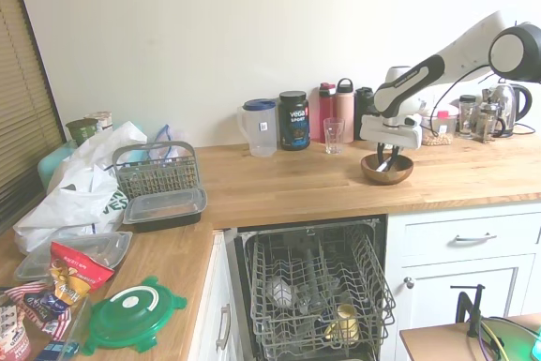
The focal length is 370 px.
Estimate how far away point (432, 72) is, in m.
0.90
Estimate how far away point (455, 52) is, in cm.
87.3
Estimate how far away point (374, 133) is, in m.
1.24
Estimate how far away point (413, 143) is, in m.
1.20
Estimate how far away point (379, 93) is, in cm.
105.4
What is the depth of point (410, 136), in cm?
119.3
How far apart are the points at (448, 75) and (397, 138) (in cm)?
34.6
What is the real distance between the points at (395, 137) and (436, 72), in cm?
34.4
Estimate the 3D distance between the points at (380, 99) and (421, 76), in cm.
14.4
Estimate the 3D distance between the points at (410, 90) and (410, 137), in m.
0.26
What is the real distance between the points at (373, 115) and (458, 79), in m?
0.36
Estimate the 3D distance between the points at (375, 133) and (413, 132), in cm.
12.0
